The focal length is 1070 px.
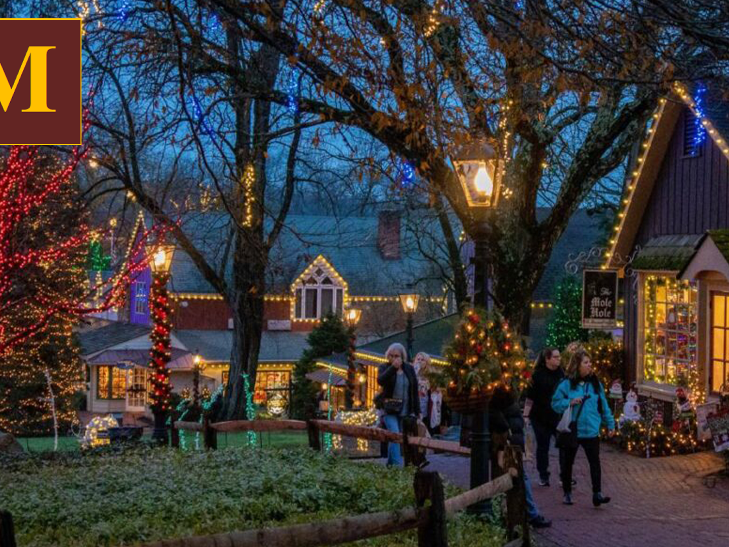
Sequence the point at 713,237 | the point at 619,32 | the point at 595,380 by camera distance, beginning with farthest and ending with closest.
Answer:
1. the point at 713,237
2. the point at 595,380
3. the point at 619,32

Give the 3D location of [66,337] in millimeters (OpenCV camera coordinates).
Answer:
(-8814, 1882, 32027)

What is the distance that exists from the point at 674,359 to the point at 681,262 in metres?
1.89

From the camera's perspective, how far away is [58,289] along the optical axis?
28429 mm

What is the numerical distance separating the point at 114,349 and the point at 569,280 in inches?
839

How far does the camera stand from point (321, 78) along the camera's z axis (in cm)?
1115

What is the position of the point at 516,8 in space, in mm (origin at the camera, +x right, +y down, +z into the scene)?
(1578, -2760, 11070)

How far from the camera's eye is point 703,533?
1004cm

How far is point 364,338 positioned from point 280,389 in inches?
548

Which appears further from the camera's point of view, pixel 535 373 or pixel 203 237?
pixel 203 237

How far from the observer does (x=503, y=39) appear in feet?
35.1

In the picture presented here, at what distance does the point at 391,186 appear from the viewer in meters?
13.8

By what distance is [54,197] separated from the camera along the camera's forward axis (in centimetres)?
2633

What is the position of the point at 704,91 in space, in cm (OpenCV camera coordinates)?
(538, -288, 1672)

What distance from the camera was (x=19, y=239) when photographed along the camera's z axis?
23052 mm

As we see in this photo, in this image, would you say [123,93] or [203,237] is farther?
[203,237]

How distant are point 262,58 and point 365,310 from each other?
1223 inches

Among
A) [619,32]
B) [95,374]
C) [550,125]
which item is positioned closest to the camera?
[619,32]

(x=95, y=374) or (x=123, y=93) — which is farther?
(x=95, y=374)

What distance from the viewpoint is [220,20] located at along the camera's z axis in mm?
10394

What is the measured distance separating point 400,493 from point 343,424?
9.51 ft

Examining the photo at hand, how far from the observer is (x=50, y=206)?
27.5 meters

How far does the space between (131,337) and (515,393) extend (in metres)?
36.0
